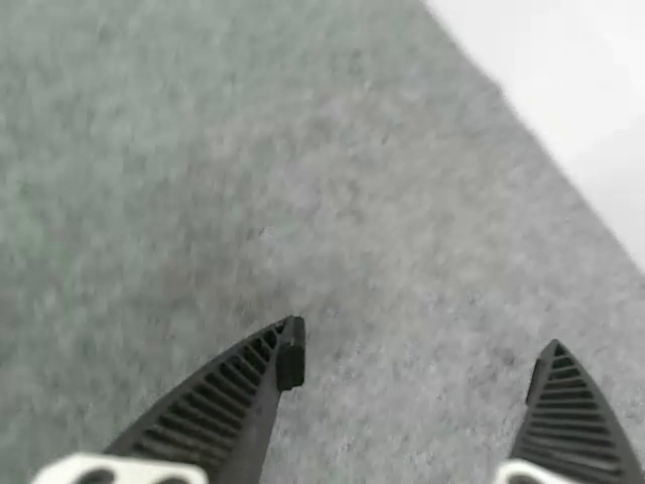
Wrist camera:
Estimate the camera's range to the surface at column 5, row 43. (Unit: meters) 0.240 meters
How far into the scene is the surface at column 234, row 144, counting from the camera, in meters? 0.265 meters
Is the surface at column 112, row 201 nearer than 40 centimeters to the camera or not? Yes
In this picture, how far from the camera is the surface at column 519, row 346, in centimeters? 27.6 centimeters
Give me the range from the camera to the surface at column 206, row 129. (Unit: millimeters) 263 millimeters
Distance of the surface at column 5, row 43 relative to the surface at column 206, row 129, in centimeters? 11.2 centimeters
